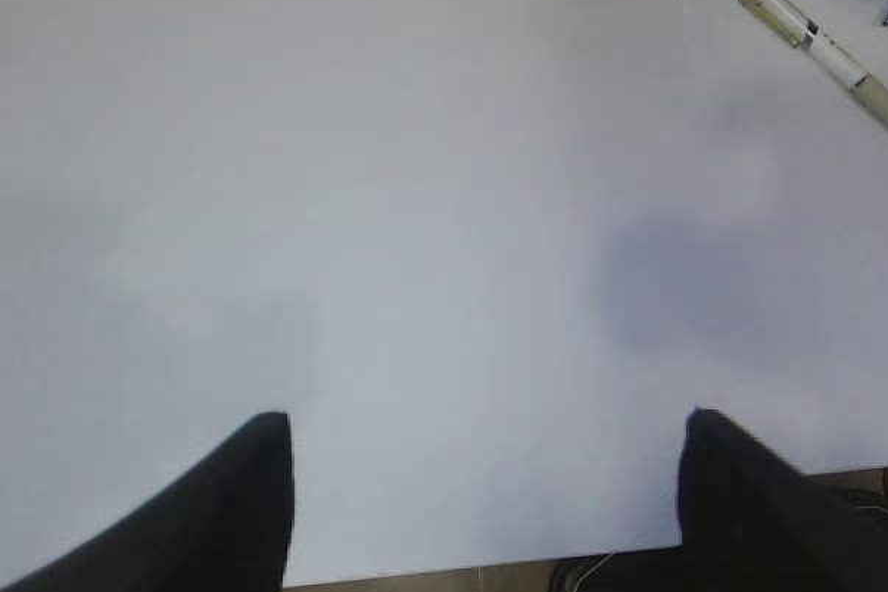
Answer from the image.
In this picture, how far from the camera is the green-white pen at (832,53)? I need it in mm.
The green-white pen at (832,53) sits about 371 mm away.
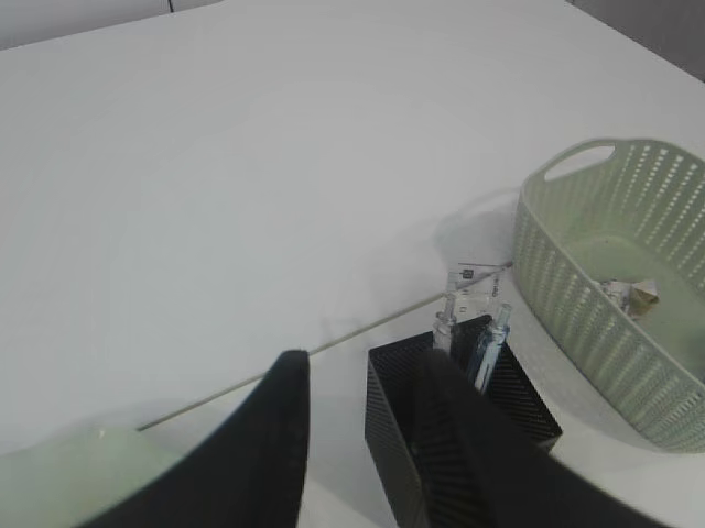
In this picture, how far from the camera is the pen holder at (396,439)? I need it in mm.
The pen holder at (396,439) sits about 266 mm away.
